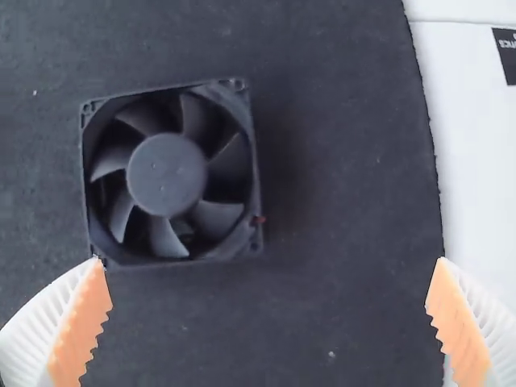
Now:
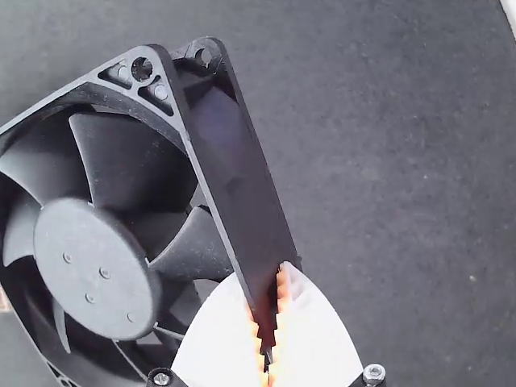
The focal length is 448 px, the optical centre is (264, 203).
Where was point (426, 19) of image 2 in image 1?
[319, 56]
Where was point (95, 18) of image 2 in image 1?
out of view
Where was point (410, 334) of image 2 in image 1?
out of view
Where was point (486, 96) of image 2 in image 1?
[374, 149]
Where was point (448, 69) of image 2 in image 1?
[333, 115]
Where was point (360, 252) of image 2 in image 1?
[203, 314]
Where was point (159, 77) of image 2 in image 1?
moved
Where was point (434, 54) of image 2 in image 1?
[320, 96]
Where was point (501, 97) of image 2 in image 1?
[392, 153]
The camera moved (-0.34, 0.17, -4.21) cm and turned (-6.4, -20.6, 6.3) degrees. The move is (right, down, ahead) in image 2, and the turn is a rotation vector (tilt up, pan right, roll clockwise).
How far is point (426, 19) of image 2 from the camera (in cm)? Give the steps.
In image 1: (319, 56)
Lens distortion: too large to triangulate
Depth by eye ~ 25.7 cm
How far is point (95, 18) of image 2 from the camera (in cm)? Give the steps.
In image 1: out of view, so can't triangulate
Depth by eye ~ 32.3 cm
